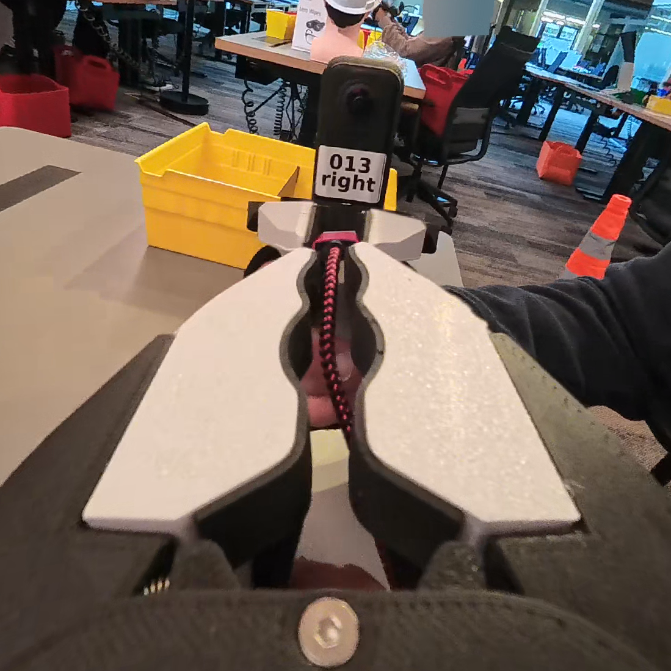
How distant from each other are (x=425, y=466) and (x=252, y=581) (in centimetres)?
25.9

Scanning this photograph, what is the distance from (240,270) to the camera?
56.5 centimetres

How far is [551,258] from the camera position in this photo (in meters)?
2.780

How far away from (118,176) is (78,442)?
2.411 feet

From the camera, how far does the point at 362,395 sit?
8.3 cm

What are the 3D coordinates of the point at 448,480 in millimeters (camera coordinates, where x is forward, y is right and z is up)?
(70, 15, -19)

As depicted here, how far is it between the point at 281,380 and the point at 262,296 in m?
0.026

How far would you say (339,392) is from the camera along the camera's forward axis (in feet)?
0.407

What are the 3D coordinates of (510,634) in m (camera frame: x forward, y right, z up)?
(0.052, 0.017, -0.029)

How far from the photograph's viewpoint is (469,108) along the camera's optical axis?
240.4cm

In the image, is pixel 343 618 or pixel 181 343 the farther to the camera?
pixel 181 343

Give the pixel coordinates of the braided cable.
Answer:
(328, 314)

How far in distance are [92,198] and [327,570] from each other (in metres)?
0.556

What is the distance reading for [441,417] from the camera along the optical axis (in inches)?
3.10

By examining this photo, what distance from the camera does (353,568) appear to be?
315mm

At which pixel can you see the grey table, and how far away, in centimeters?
(12,276), 46.8 centimeters

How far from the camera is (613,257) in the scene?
3.008 metres
